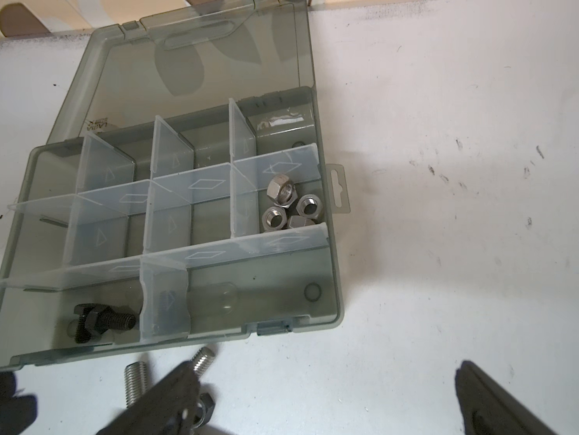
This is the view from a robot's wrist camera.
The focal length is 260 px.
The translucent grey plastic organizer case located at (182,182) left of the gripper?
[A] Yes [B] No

[A]

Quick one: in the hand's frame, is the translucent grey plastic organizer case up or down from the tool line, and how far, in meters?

up by 0.020 m

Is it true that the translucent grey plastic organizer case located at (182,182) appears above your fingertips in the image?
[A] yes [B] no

[A]

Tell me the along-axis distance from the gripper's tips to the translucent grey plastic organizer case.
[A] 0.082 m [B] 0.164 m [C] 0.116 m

[B]

